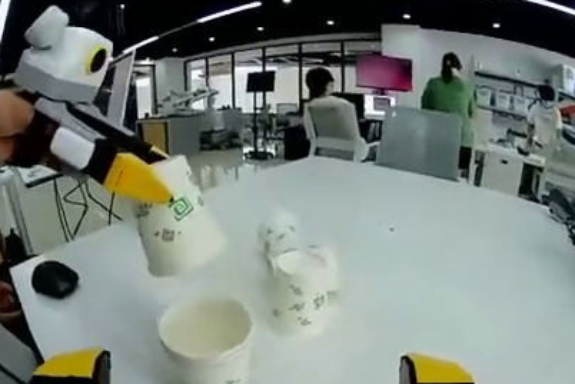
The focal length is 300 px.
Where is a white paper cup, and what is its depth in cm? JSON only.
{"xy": [302, 310], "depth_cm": 31.0}
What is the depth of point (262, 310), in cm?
37.5
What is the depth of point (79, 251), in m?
0.530
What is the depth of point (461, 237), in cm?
53.6
